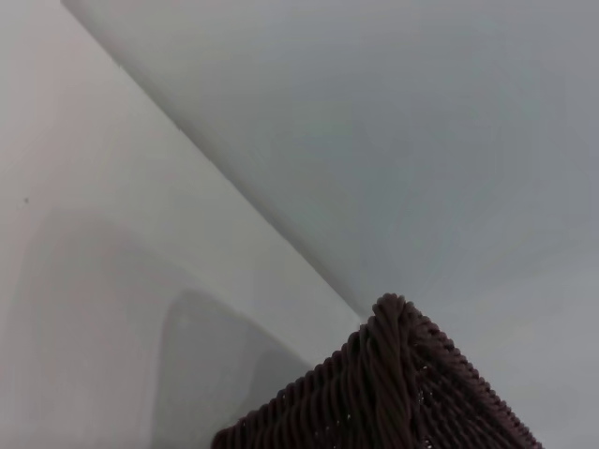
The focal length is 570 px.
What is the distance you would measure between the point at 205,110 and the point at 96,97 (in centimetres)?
7.0

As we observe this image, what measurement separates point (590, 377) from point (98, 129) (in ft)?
1.594

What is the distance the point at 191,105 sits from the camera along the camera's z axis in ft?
1.181

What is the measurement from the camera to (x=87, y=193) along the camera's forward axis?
28.4 centimetres

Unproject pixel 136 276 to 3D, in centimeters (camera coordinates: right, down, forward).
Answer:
(-8.3, 2.6, 29.2)

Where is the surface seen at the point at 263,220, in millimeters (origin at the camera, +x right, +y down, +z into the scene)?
(-27, -3, 429)

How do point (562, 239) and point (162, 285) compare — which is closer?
point (162, 285)

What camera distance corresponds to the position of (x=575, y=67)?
317 mm

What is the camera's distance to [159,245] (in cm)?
31.5

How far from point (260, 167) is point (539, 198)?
19.0cm

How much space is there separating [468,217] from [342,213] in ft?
0.293

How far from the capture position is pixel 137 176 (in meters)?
0.320

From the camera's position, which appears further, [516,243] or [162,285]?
[516,243]

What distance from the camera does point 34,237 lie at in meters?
0.250

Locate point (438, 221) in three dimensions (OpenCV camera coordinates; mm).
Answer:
(101, -2, 417)

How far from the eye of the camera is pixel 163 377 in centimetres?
28.4

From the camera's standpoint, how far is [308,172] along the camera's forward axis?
0.395m

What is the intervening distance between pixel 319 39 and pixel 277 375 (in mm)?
207

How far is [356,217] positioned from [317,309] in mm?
82

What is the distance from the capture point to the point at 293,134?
371 millimetres
